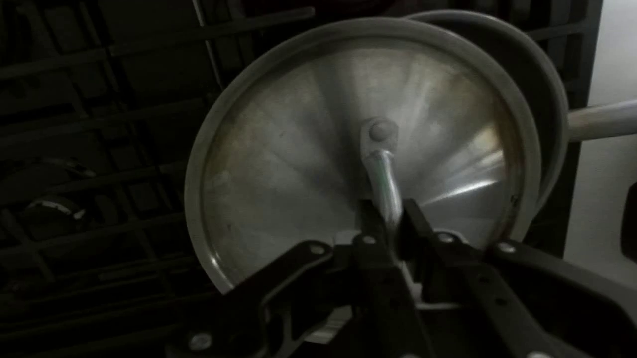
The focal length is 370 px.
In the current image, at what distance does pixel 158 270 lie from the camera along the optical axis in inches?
15.11

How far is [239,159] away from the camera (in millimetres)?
190

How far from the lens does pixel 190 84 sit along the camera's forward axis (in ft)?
1.059

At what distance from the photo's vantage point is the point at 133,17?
312 millimetres

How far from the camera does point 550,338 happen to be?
7.4 cm

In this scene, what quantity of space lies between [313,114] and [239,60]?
0.162 m

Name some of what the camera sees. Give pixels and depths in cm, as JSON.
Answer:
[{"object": "long straight metal pot handle", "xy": [604, 120], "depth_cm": 24.1}]

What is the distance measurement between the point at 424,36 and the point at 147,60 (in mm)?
247

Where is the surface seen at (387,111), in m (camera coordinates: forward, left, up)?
(0.181, -0.033, 0.034)

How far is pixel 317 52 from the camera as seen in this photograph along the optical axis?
0.568ft

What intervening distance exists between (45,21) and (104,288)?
0.877ft

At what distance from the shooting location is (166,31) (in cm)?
31.9

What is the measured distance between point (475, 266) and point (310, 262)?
4.8 centimetres

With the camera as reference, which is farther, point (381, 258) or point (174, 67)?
point (174, 67)

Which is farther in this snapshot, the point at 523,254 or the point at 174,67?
the point at 174,67

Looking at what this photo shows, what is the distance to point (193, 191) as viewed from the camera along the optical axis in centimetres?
18.6

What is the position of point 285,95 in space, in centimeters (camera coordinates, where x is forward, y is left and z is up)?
(18.2, 1.7, 4.3)

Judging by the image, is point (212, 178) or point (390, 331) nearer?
point (390, 331)
